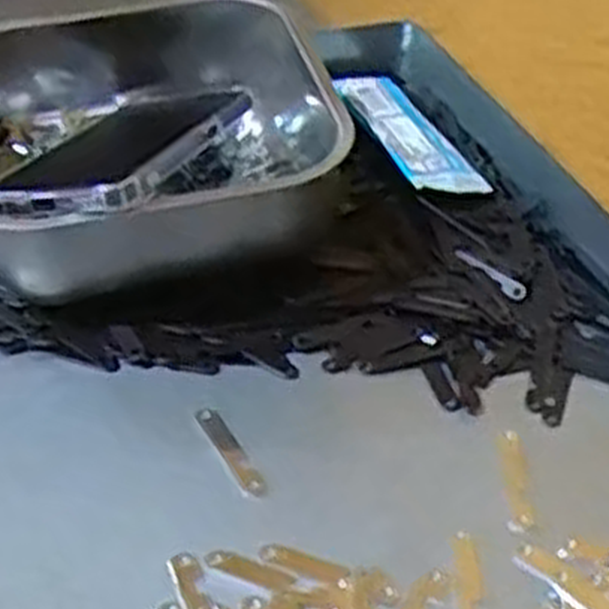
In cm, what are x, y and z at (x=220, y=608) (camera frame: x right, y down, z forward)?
(-3.0, 10.8, 38.8)

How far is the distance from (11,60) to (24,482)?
24.9 centimetres

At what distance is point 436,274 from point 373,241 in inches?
1.48

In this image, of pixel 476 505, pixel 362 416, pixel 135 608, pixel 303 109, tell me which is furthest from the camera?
pixel 303 109

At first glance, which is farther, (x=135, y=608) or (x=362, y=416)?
(x=362, y=416)

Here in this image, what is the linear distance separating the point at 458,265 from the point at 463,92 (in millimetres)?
143

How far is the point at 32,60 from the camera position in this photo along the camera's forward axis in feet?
1.942

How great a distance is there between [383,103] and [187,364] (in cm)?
21.4

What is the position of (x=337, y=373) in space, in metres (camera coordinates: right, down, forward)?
(0.015, 0.031, 0.495)

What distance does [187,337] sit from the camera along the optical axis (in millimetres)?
507

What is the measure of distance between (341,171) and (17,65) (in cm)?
17.6

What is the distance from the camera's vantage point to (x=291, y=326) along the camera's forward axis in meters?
0.511

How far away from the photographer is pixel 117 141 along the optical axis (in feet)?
1.991

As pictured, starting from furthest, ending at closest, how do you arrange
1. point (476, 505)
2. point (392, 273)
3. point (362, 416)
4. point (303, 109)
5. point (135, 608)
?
point (303, 109)
point (392, 273)
point (362, 416)
point (476, 505)
point (135, 608)

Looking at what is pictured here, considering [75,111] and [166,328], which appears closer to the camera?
[166,328]

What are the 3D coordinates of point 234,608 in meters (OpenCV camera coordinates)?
(-0.025, 0.109, 0.389)

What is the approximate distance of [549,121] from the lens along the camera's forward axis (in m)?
1.645

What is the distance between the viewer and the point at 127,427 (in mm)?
465

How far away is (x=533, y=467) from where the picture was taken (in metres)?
0.452

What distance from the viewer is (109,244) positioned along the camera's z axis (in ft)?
1.583

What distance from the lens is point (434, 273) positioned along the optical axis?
0.538 metres

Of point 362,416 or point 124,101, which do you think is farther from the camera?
point 124,101

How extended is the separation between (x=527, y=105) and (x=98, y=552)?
140.0 centimetres
